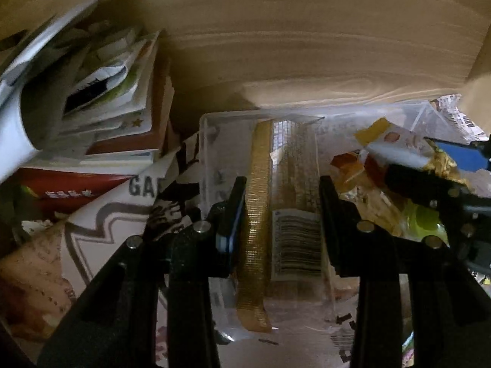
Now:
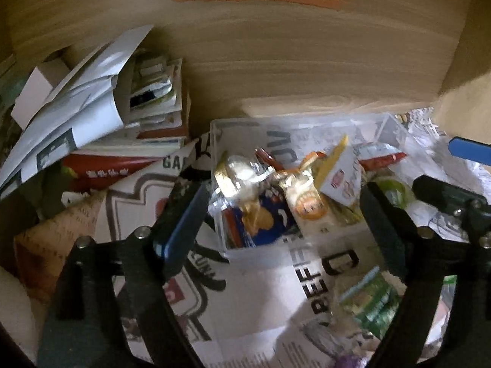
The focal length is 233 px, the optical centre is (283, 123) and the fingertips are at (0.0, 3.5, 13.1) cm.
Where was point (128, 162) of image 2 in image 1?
[91, 180]
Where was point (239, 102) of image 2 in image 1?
[240, 87]
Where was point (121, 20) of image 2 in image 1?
out of view
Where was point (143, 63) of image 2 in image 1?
[106, 40]
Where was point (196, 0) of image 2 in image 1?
out of view
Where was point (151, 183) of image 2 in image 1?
[116, 216]
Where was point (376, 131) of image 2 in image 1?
[407, 123]
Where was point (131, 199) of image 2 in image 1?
[94, 236]
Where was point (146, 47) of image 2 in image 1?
[109, 18]
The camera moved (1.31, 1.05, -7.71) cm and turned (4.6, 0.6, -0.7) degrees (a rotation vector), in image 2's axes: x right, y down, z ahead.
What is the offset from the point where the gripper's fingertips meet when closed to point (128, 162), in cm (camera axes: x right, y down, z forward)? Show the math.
Match in image 1: (91, 180)
Lens distortion: too large to triangulate
Estimated depth ≈ 19.1 cm
Right of the camera ≈ -15.4 cm
Down from the camera ≈ 3.9 cm
From the fingertips = (right, down, depth) − fingertips = (-15.4, 3.9, 19.1) − (0.0, 3.5, 13.1) = (-15.4, 0.4, 6.0) cm
Between the fingers? no
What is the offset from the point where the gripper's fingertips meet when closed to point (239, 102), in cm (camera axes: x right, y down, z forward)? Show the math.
Match in image 1: (240, 87)
Lens distortion: small
Without the rotation = (240, 87) rotated by (-4.6, -0.6, 0.7) degrees = (238, 105)
Disparity in y = 105 − 102 = 3 px, too small to triangulate
Estimated depth ≈ 31.9 cm
Right of the camera ≈ -6.2 cm
Down from the camera ≈ -2.9 cm
From the fingertips = (right, down, depth) − fingertips = (-6.2, -2.9, 31.9) − (0.0, 3.5, 13.1) = (-6.2, -6.4, 18.8) cm
Between the fingers? no
